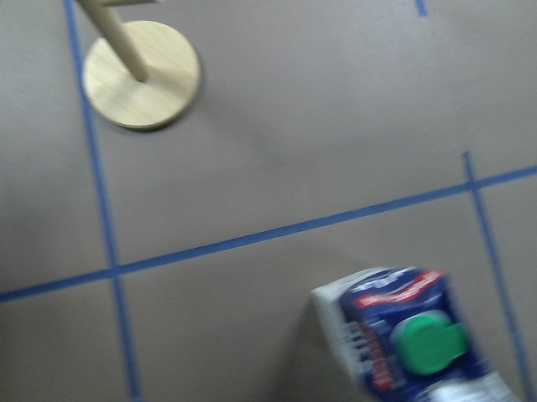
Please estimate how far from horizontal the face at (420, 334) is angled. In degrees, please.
~5 degrees.
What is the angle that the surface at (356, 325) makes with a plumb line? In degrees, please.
~8 degrees.
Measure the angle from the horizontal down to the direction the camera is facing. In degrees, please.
~83 degrees.
